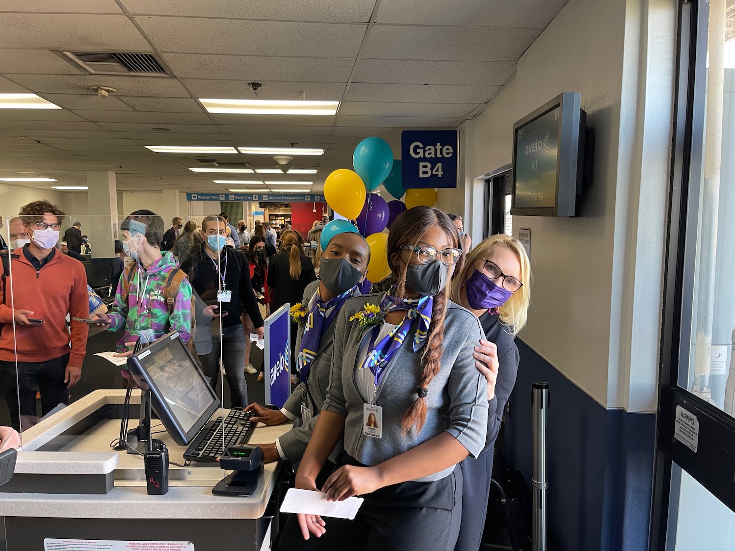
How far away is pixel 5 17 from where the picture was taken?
2.52 metres

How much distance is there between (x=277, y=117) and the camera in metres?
4.94

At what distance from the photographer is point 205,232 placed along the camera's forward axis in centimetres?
163

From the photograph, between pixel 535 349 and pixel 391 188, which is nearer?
pixel 535 349

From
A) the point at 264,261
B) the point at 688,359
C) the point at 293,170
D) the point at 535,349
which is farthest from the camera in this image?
the point at 293,170

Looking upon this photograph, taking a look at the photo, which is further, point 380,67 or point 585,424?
point 380,67

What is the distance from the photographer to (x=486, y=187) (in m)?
4.87

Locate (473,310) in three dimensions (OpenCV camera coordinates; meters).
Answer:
(0.41, 0.14, 1.98)

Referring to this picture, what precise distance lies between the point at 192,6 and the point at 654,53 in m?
1.99

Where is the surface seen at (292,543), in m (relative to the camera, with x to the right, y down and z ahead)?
(-0.22, 0.77, 1.47)

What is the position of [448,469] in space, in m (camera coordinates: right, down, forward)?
(0.20, 0.49, 1.29)

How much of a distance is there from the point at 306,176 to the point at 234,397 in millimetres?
9375

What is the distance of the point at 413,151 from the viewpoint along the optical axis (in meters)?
4.95

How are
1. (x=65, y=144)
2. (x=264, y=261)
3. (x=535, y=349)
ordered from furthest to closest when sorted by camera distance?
(x=264, y=261) > (x=65, y=144) > (x=535, y=349)

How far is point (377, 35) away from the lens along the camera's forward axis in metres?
2.73

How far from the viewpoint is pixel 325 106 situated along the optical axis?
4535 mm

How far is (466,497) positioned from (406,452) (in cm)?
56

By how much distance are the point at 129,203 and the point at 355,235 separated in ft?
59.7

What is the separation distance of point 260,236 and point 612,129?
277 inches

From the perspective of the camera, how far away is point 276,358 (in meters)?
2.04

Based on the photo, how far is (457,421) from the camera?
4.03 feet

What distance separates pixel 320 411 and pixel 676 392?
4.09 feet

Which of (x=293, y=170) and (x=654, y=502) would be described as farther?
(x=293, y=170)
